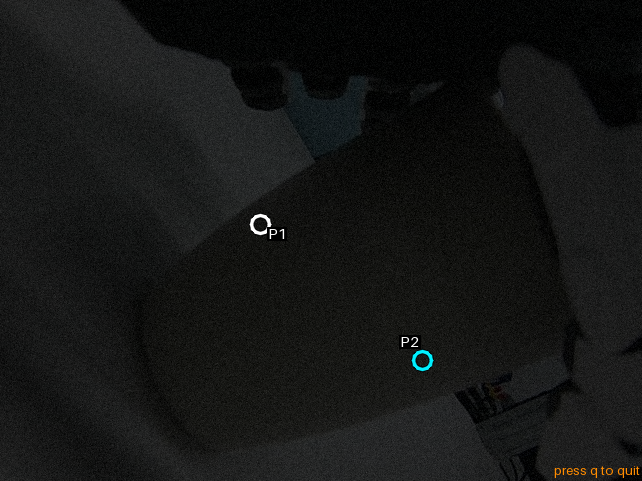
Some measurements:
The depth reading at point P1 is 14.4 cm.
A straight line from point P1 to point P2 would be 4.9 cm long.
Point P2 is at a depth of 12.8 cm.
